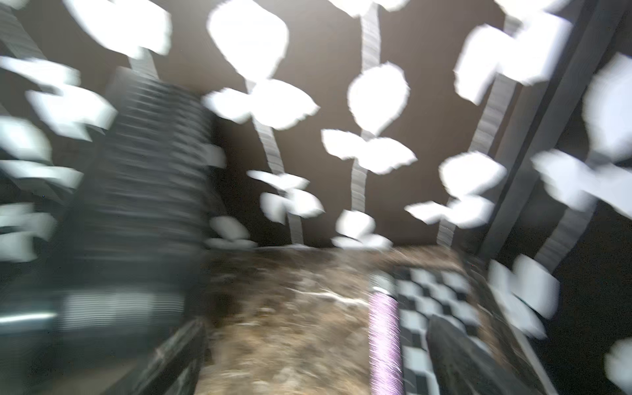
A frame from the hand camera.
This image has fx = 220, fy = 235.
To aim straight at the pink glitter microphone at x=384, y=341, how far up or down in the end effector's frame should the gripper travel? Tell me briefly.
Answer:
Roughly 11.7 in down.
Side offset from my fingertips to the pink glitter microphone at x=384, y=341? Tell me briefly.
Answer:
Should be 5.0 in right.
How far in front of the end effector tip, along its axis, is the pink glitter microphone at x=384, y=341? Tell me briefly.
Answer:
Estimated 7.5 in.
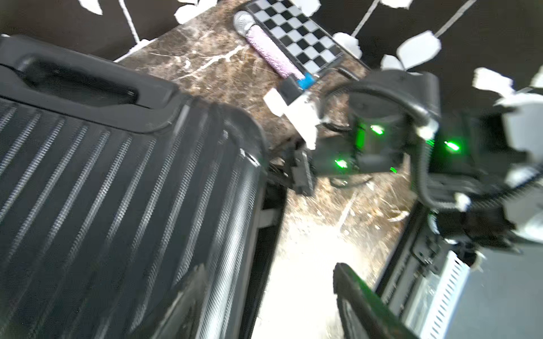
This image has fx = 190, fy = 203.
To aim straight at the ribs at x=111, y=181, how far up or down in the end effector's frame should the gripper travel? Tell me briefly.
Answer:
Roughly 0.3 in up.
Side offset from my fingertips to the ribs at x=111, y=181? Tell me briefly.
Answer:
Should be 5.0 in left.
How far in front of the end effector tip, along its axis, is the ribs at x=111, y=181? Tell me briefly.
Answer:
Estimated 2.8 in.
